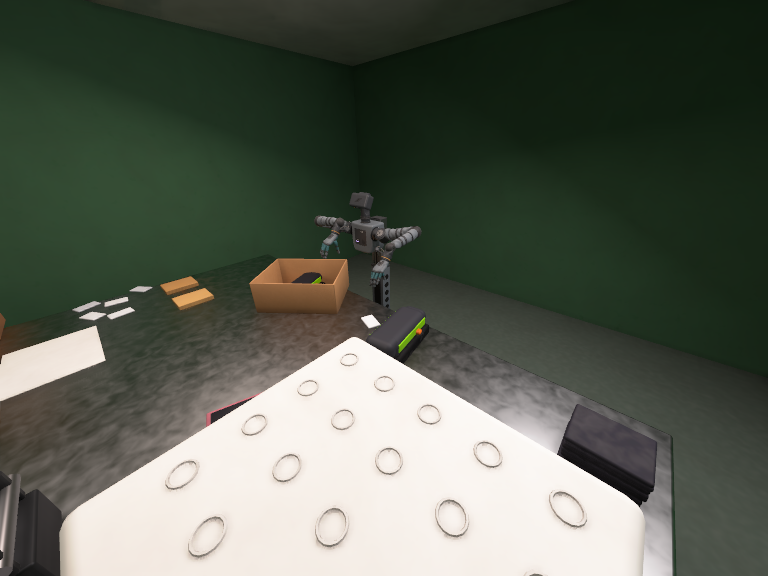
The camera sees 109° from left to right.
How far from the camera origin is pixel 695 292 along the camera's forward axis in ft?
7.758

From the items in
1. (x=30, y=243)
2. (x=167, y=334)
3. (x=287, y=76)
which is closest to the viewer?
(x=167, y=334)

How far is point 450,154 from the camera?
3388 millimetres

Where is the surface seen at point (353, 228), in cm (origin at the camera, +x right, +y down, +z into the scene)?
(-23.5, -45.9, 210.9)

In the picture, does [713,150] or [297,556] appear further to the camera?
[713,150]

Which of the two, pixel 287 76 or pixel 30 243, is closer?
pixel 30 243

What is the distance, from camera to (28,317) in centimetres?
235.1

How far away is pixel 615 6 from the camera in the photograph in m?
2.116

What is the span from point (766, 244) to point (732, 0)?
1.668m

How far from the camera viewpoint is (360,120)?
4133mm

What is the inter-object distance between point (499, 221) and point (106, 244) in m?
4.069

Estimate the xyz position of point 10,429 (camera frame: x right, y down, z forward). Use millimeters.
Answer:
(-1480, 561, 1084)

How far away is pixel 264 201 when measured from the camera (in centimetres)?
353.5

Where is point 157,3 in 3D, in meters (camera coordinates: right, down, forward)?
(-1.789, -2.247, 2.161)

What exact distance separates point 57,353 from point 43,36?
2.385m

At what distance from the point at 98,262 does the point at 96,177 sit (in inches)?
30.14

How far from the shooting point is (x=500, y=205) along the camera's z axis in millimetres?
3199

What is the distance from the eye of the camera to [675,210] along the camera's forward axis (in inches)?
89.62

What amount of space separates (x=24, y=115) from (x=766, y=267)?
224.05 inches

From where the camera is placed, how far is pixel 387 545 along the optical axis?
0.513m

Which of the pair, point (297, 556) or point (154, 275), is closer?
point (297, 556)

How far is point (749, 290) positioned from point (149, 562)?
3733 mm

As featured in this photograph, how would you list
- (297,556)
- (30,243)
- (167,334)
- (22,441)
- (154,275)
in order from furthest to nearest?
(154,275) → (30,243) → (167,334) → (22,441) → (297,556)
